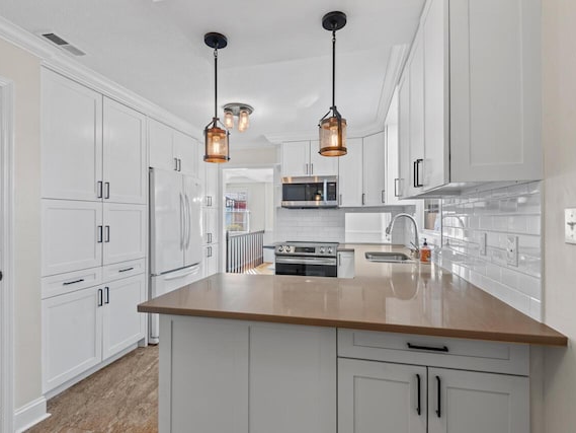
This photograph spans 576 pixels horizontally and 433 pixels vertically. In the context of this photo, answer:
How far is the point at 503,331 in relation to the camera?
40.9 inches

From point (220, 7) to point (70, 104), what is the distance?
5.04 feet

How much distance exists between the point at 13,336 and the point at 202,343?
1.38 m

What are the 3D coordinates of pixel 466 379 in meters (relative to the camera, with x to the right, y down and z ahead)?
(0.64, 0.58, 1.14)

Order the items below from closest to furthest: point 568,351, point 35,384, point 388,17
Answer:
point 568,351 < point 388,17 < point 35,384

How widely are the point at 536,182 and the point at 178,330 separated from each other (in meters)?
1.55

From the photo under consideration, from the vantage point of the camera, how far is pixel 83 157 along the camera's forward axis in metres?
2.43

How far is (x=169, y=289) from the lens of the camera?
342 cm

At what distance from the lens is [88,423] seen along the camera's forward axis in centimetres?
202

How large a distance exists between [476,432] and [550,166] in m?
0.97

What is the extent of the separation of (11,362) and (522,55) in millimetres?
2972

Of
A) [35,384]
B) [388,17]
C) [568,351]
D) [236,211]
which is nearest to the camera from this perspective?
[568,351]

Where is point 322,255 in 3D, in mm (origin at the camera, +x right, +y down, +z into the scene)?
(404, 453, 3728)

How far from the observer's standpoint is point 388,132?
3.56 m

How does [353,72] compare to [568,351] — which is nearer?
[568,351]

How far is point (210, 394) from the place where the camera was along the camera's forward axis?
1.37 metres

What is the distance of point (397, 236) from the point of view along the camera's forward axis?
4.11 m

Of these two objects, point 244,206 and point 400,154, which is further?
point 244,206

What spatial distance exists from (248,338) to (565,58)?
1491mm

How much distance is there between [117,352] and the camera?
110 inches

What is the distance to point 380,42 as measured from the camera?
1787 mm

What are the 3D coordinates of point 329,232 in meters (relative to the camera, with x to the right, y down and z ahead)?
(0.57, 0.22, 4.38)

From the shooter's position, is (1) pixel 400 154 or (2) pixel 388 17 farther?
(1) pixel 400 154
